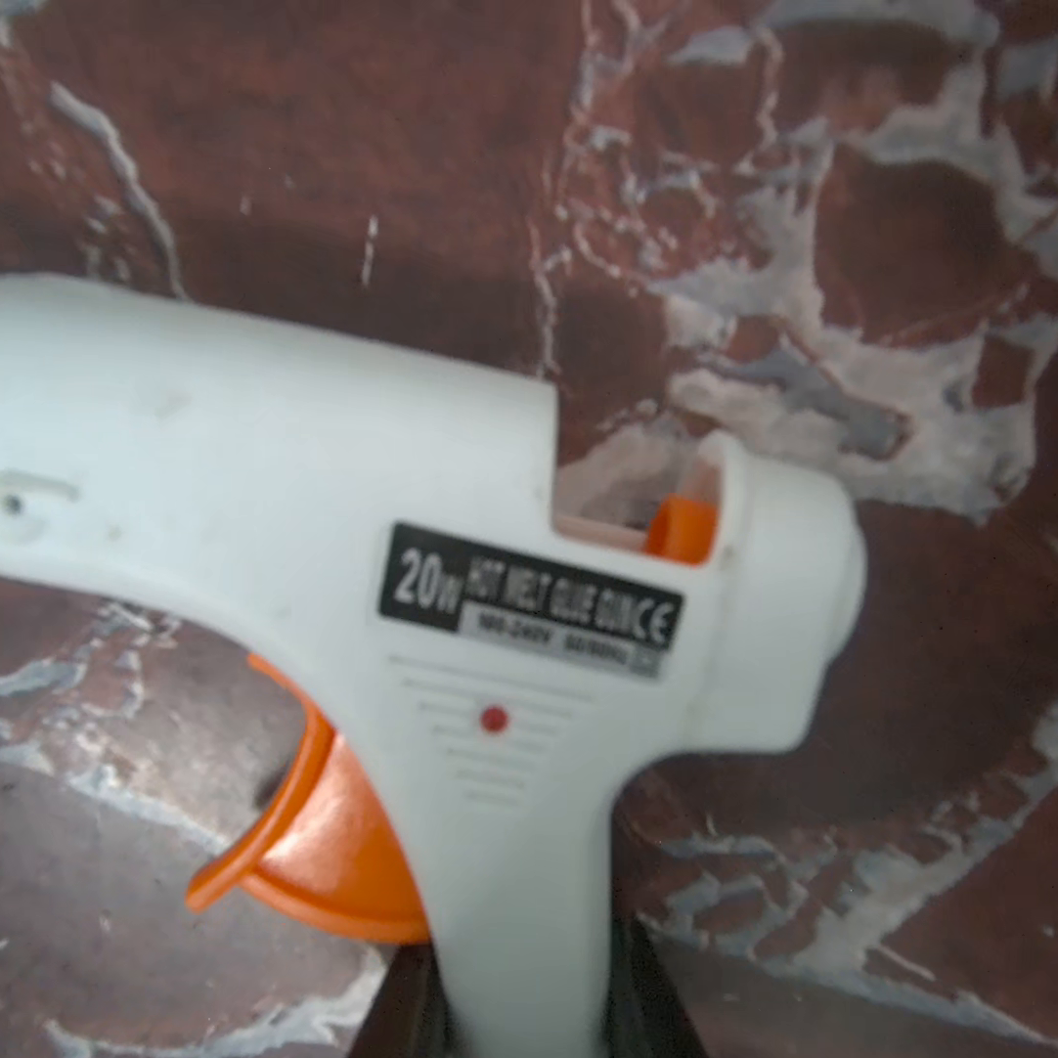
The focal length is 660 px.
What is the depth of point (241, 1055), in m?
0.10
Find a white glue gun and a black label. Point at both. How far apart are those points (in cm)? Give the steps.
White glue gun: at (285, 482), depth: about 6.2 cm
Black label: at (467, 589), depth: about 6.4 cm
Offset in the image plane: about 2.0 cm
Depth offset = 6.4 - 6.2 = 0.2 cm
Total distance = sqrt(offset in the image plane^2 + depth offset^2) = sqrt(2.0^2 + 0.2^2) = 2.0 cm
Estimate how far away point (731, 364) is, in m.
0.08
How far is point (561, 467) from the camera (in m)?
0.09
